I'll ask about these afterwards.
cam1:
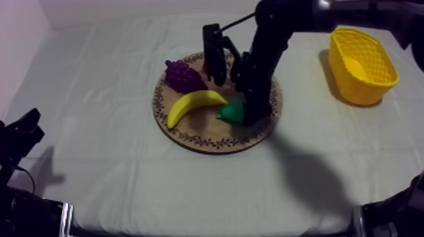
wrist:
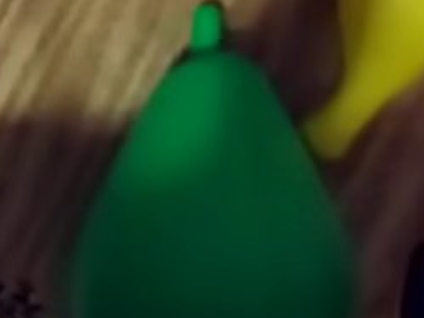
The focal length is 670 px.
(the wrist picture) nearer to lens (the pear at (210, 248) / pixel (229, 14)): pear at (210, 248)
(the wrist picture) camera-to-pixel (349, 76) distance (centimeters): 14.3
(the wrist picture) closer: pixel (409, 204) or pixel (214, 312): pixel (214, 312)
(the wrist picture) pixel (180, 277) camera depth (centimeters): 12.2
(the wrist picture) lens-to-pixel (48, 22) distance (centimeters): 15.5
